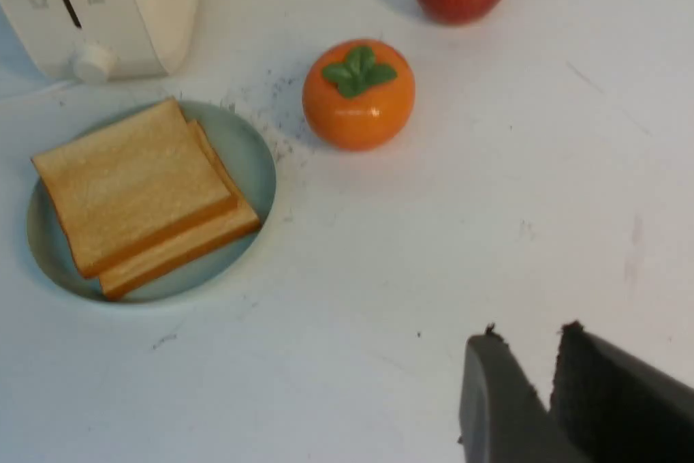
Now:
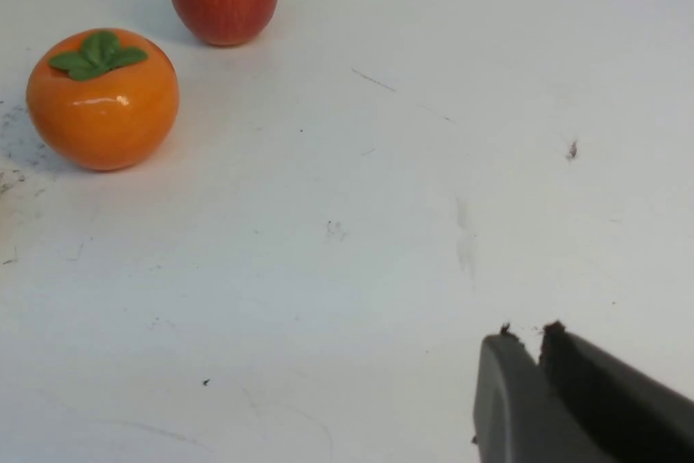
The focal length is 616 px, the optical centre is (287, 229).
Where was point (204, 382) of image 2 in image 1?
[417, 334]
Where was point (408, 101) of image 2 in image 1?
[612, 107]
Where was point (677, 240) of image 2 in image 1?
out of view
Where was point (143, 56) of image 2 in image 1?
[393, 75]
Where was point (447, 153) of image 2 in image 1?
[636, 169]
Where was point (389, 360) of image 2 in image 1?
[549, 346]
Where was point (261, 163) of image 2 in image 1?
[472, 158]
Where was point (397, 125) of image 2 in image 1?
[596, 132]
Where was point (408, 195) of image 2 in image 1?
[592, 207]
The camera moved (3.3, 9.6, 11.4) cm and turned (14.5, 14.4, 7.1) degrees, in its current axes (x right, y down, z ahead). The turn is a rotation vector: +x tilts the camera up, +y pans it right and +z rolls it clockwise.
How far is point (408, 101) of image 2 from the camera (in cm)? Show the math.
Same point in image 1: (612, 107)
Lens distortion: small
With the camera's turn undone = (612, 107) rotated by (-14.5, -14.4, -7.1) degrees = (423, 243)
Disparity in y = 243 - 101 = 142 px
Pixels from centre = 243 - 229 = 14 px
Depth = (focal length * move down - pixels from centre * move ahead) / disparity = (616 * 9.6 - 14 * 11.4) / 142 = (5913.6 - 159.6) / 142 = 5754 / 142 = 40.5 cm
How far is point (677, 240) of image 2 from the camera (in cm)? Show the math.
Same point in image 1: out of view, so can't triangulate
Depth by eye ≈ 30.4 cm
